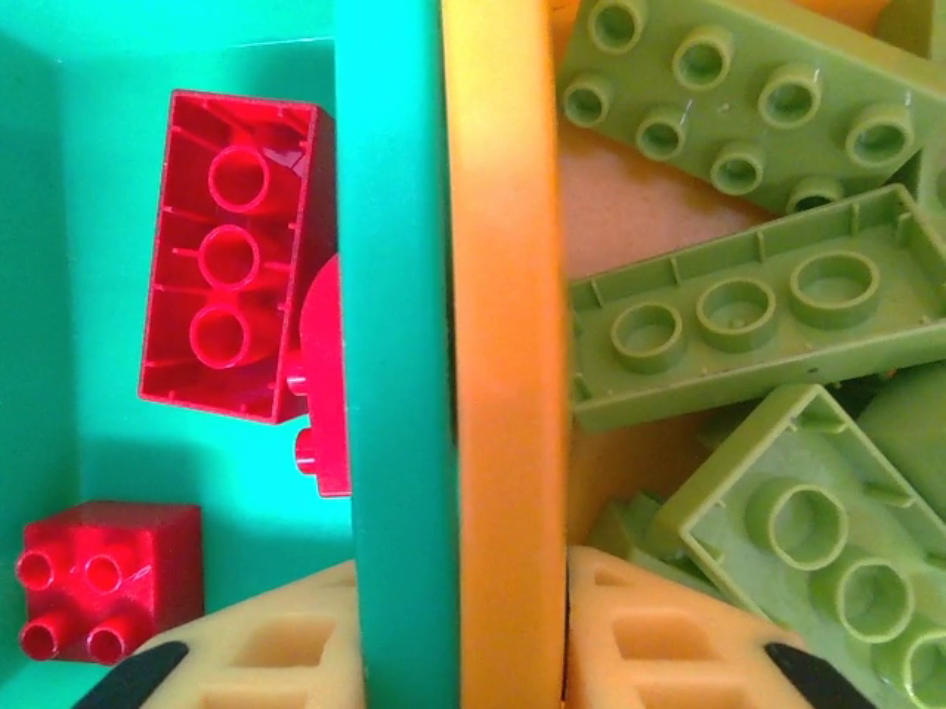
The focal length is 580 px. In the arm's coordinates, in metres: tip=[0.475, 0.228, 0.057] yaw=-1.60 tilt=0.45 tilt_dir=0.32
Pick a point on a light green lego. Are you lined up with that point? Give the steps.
Light green lego: pixel (825, 294)
Where the gripper would land: (477, 580)
Error right in the picture ≈ 0.057 m
Error up in the picture ≈ 0.047 m
Picture right, in the arm's axes = (cos(yaw), sin(yaw)) = (cos(-1.60), sin(-1.60)) = (-0.029, -1.000)
Picture up, in the arm's axes = (-sin(yaw), cos(yaw)) = (1.000, -0.029)
Move = error right × picture right + error up × picture up = 0.057 × (-0.029, -1.000) + 0.047 × (1.000, -0.029) = (0.045, -0.058) m
Target = tip + move = (0.475, 0.228) + (0.045, -0.058) = (0.520, 0.170) m
Distance to move = √(0.045² + (-0.058)²) = 0.073 m
Lined up (within 0.02 m)? 0.073 ≥ 0.02, so no
